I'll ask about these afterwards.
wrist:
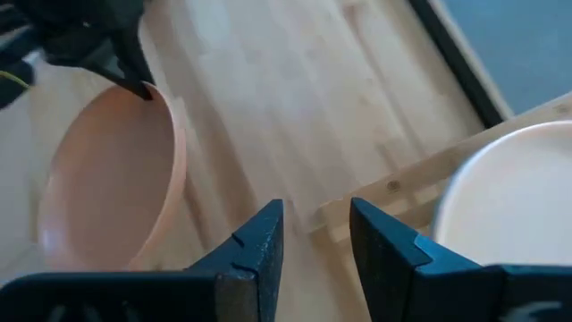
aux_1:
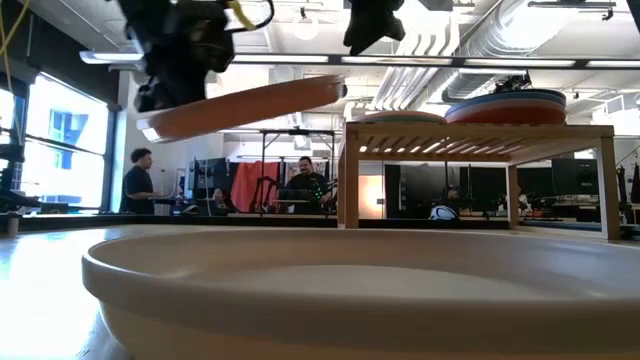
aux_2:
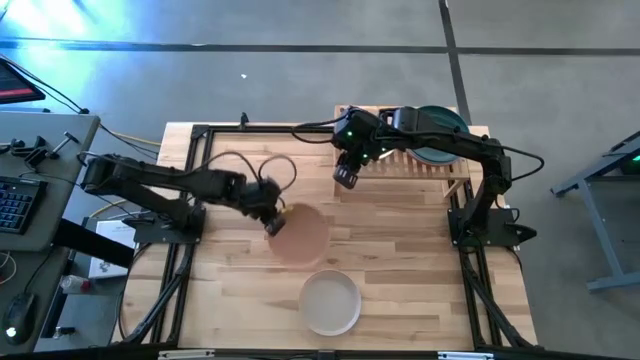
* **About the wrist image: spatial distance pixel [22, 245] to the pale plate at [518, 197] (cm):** 56.1
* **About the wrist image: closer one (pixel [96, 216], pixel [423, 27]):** pixel [96, 216]
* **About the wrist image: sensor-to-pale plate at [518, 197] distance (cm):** 19.2
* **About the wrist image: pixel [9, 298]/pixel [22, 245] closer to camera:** pixel [9, 298]
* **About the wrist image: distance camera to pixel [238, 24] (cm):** 43.9
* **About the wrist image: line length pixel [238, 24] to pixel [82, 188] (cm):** 30.7
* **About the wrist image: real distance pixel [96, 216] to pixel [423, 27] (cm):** 47.1
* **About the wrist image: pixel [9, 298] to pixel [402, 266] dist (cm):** 6.7
